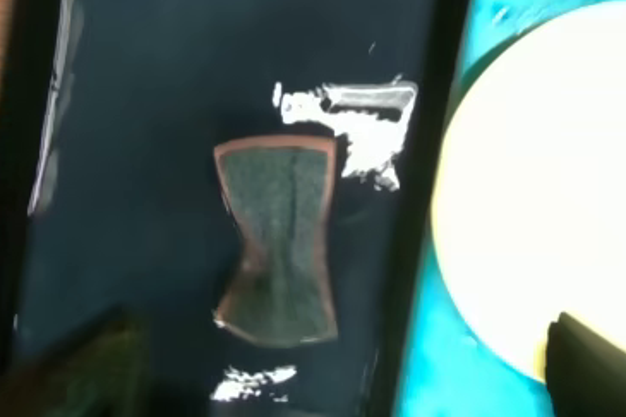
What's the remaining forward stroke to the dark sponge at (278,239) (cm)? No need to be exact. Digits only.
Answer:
13
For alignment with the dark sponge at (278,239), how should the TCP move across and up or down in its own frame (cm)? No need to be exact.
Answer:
3 left, then 8 down
